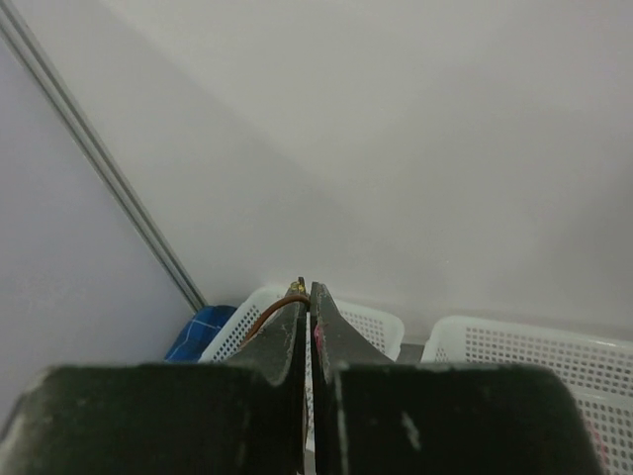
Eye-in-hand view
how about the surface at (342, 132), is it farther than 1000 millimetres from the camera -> No
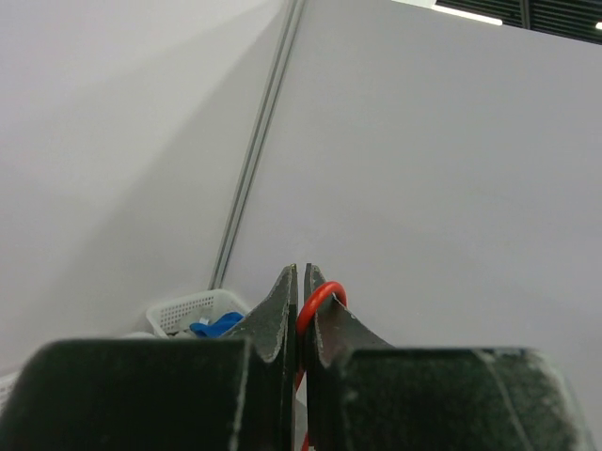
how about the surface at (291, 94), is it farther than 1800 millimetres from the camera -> No
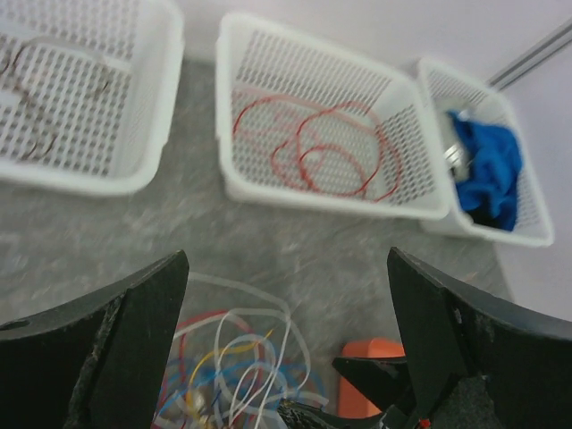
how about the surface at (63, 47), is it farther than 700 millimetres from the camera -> No
